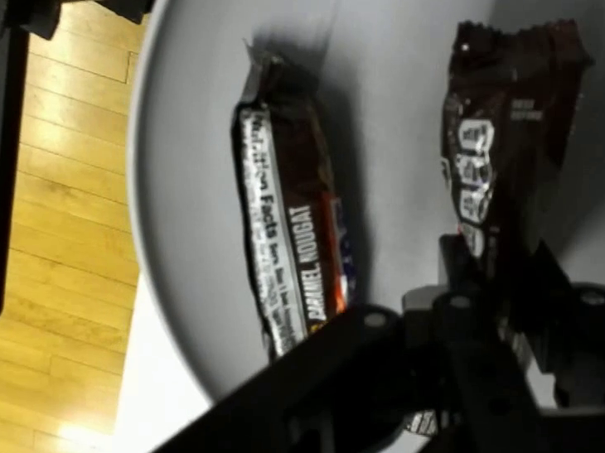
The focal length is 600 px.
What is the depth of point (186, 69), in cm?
16.4
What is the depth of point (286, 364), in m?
0.107
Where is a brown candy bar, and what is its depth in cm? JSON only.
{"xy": [301, 273], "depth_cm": 16.6}
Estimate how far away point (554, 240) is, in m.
0.183
